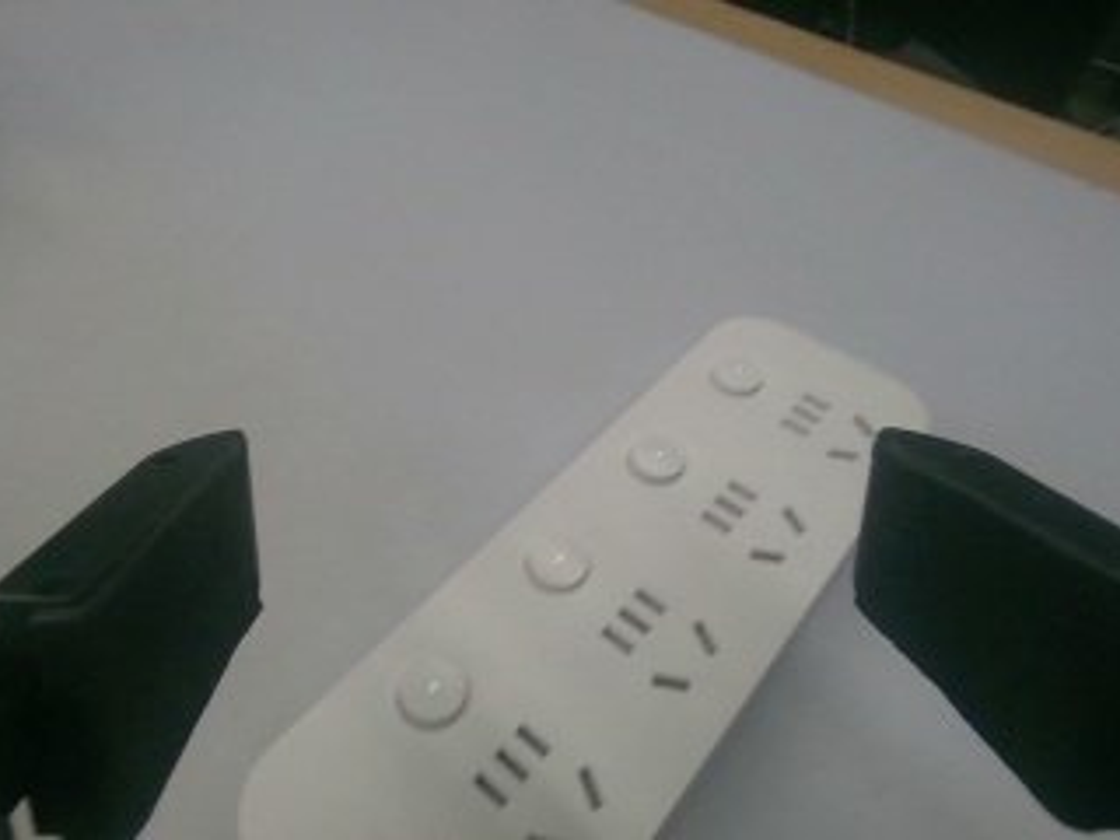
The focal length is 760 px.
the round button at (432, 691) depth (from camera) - 6.2 in
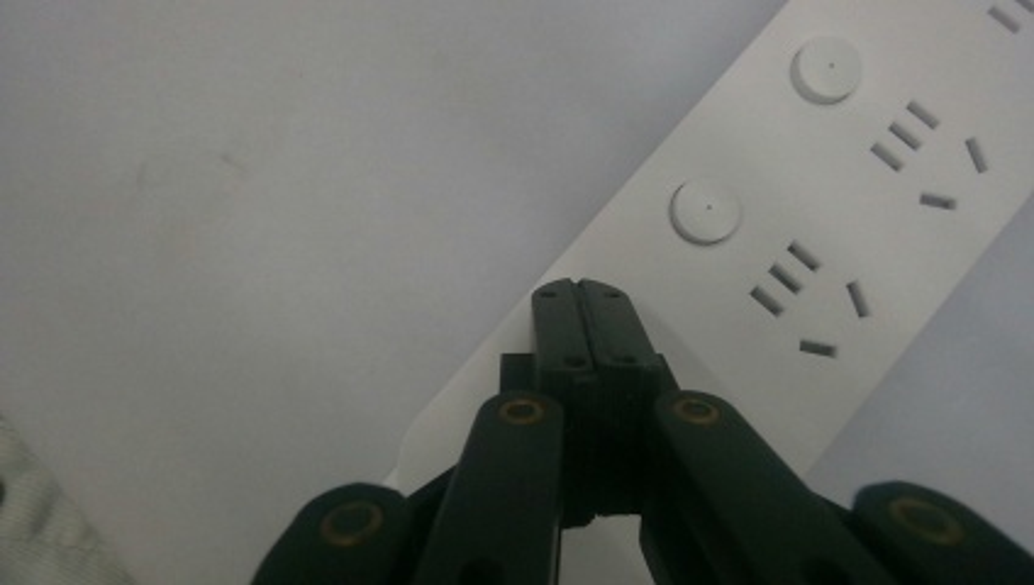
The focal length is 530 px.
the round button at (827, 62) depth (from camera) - 4.4 in
